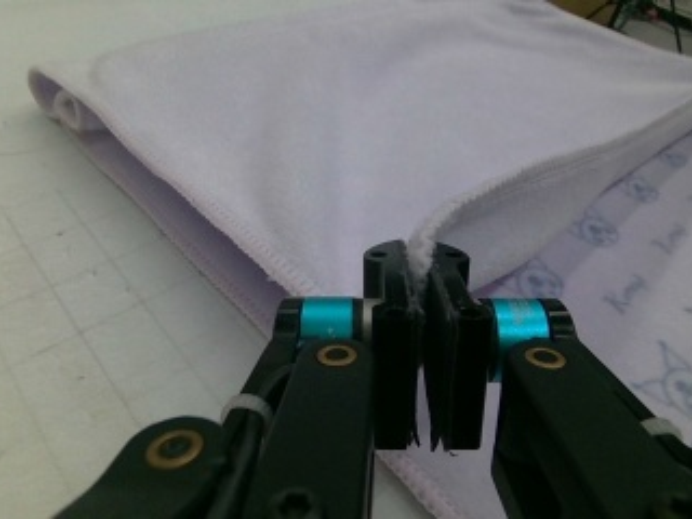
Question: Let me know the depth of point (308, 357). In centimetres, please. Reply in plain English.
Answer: 7.0 cm.

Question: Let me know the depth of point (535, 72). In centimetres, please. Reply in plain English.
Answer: 32.6 cm.

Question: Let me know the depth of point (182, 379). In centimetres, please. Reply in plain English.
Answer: 14.2 cm.

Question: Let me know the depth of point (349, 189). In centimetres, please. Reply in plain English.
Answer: 20.0 cm.

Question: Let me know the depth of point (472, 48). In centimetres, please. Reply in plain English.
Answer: 33.6 cm.

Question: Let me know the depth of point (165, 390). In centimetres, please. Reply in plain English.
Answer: 13.9 cm.

